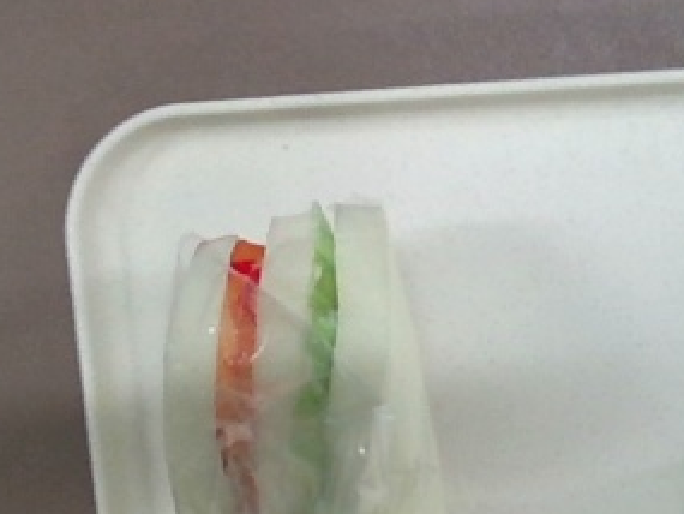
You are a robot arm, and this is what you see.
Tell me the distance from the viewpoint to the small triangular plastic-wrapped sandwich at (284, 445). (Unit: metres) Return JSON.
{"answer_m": 0.175}
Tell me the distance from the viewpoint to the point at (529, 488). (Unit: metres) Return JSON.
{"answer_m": 0.258}
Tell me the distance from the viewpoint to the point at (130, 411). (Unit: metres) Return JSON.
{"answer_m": 0.269}
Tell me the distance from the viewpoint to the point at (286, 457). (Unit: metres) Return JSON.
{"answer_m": 0.174}
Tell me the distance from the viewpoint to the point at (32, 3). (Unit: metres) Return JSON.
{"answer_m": 0.271}
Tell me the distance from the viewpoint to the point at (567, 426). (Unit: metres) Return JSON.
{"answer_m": 0.256}
